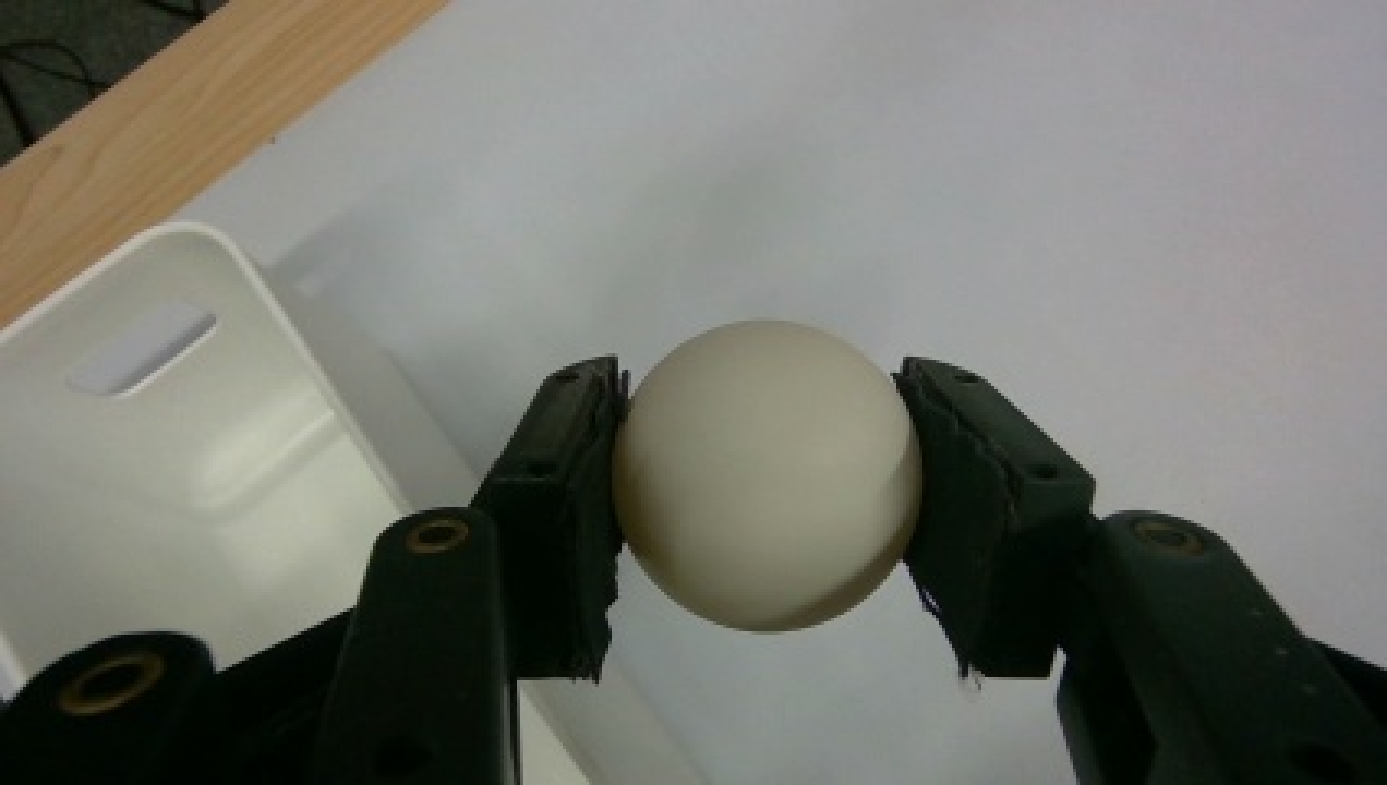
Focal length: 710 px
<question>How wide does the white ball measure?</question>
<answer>Approx. 0.040 m.</answer>
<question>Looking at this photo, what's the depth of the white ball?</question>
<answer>Approx. 0.086 m.</answer>
